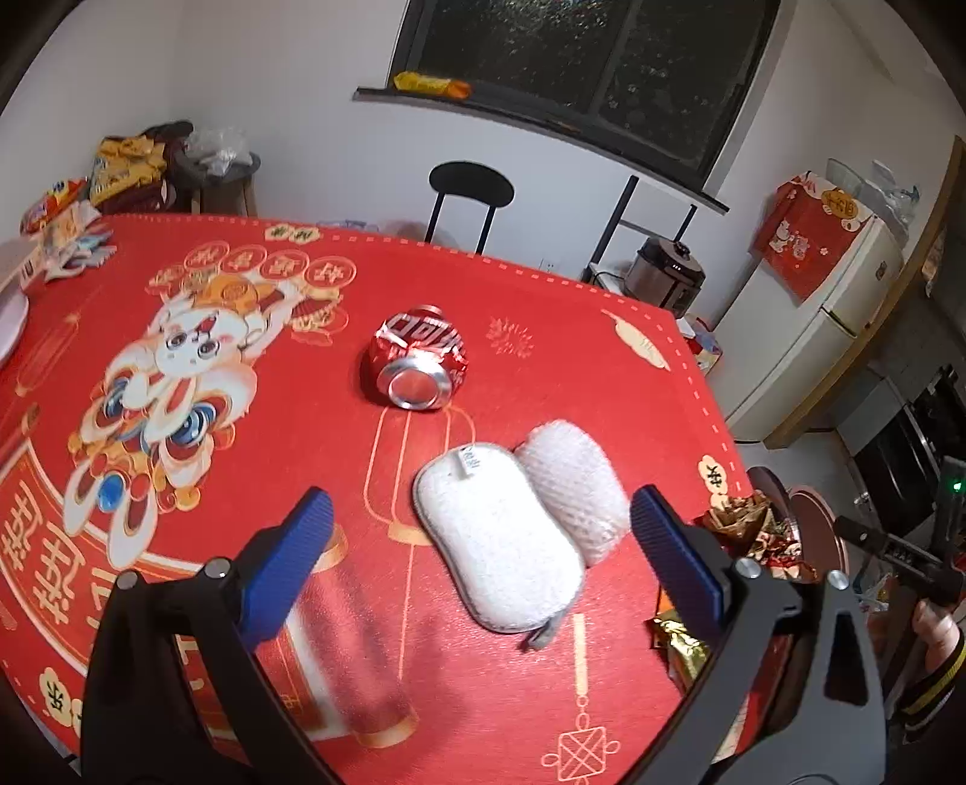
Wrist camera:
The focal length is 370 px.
- the white knitted cloth at 572,475 span across (cm): 6.3
- direct distance the white knitted cloth at 572,475–the crushed red soda can at 417,358 (cm): 16.3
- distance from camera to the white knitted cloth at 572,475 (cm): 29.0
